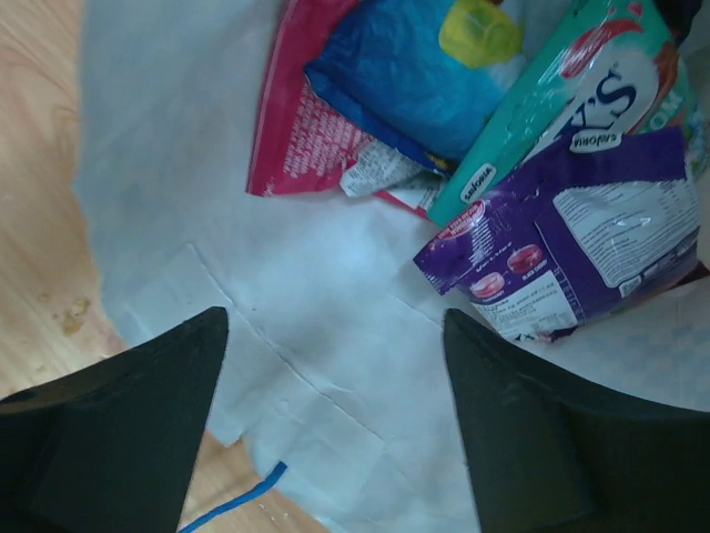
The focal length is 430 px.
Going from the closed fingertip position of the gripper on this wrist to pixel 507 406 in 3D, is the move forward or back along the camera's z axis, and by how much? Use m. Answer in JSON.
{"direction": "back", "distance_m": 0.061}

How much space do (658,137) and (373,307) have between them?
0.164 m

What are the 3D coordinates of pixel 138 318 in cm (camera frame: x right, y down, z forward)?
(-8.5, 2.2, 17.0)

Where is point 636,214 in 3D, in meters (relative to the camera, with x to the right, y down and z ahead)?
(0.139, -0.024, 0.209)

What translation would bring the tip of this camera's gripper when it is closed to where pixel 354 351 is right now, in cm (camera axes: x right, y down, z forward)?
(0.8, 3.1, 10.0)

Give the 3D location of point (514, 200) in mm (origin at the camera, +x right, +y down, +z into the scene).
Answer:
(78, -30, 206)

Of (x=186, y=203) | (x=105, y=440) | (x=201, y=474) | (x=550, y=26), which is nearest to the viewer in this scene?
(x=105, y=440)

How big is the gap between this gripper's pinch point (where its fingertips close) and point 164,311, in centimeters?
7.8

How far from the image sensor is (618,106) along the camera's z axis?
0.204 m

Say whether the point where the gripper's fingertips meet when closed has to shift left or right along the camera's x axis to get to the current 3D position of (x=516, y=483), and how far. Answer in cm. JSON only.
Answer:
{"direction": "right", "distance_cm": 3.9}

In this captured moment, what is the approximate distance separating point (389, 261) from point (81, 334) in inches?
7.16

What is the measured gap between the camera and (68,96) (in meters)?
0.241

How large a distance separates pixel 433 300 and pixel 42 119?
0.252 metres

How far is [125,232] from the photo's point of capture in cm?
15.6

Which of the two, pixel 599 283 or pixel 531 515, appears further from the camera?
pixel 599 283

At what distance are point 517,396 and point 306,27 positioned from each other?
19.6 centimetres

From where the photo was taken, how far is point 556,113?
0.210 m

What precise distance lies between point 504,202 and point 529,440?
0.481 feet

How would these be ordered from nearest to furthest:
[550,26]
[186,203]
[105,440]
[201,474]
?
[105,440] < [186,203] < [550,26] < [201,474]

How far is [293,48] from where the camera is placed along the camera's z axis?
211 millimetres

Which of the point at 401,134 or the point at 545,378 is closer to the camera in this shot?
the point at 545,378

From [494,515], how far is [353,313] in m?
0.166

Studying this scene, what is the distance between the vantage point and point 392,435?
8.93 inches

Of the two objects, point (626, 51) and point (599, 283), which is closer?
point (626, 51)

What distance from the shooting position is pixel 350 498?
20.3 cm

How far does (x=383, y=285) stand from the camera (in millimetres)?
273

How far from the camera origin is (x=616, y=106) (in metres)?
0.204
